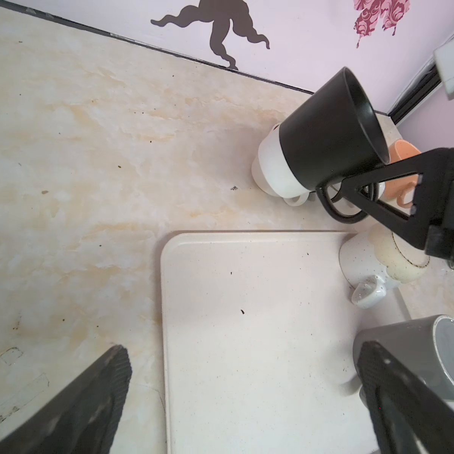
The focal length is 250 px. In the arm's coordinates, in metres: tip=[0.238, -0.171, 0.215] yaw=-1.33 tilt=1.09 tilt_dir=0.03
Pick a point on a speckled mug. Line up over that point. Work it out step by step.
Speckled mug: pixel (375, 267)
Going straight down, the gripper lands at: (166, 384)
Offset right in the image ≈ 0.259 m
Offset up in the image ≈ 0.129 m
Image right, in the arm's axes = (cos(yaw), sin(yaw)) = (cos(-1.33), sin(-1.33)) = (0.238, -0.971)
Image up, in the arm's axes = (-sin(yaw), cos(yaw)) = (0.971, 0.238)
Move = offset right · image right + offset up · image up = 0.259 · (0.238, -0.971) + 0.129 · (0.971, 0.238) = (0.187, -0.221) m
Target = tip + move = (0.238, -0.171) + (0.187, -0.221) = (0.425, -0.392) m
Length of the move = √(0.187² + (-0.221)²) = 0.289 m
Already lined up (within 0.02 m)? 0.289 ≥ 0.02, so no
